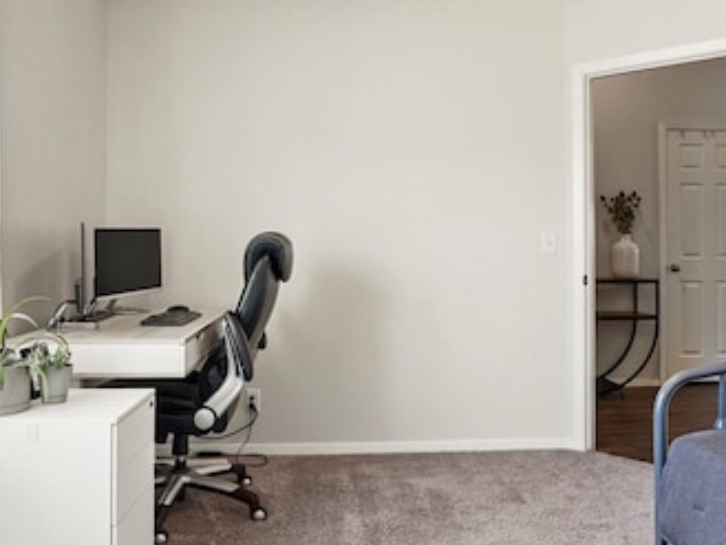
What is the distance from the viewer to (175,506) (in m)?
2.95

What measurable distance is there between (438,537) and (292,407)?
135cm

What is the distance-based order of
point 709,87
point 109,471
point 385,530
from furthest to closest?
point 709,87, point 385,530, point 109,471

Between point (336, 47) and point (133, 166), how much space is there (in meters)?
1.23

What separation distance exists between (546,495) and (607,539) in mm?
495

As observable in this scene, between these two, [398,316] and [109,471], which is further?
[398,316]

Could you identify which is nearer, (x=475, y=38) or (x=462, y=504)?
(x=462, y=504)

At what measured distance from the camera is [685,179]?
5.57 metres

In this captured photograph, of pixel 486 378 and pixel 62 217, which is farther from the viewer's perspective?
pixel 486 378

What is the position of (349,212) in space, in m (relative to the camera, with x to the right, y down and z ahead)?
(-0.07, -0.31, 3.79)

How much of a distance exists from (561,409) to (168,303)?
218 cm

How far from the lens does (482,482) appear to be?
3.28 metres

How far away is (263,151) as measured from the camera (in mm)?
3779

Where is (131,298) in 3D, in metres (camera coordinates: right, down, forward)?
(-1.18, 0.14, 3.64)

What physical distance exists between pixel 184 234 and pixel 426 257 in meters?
1.29

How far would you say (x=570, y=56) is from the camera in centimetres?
381

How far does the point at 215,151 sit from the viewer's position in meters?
3.77

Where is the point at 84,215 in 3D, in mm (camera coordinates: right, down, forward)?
(-1316, -269, 3402)

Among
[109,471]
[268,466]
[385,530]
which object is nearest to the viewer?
[109,471]

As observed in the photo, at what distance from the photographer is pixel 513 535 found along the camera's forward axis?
266cm

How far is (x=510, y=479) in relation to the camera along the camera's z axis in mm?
3312

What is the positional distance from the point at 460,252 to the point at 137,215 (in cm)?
171

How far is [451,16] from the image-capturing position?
381cm
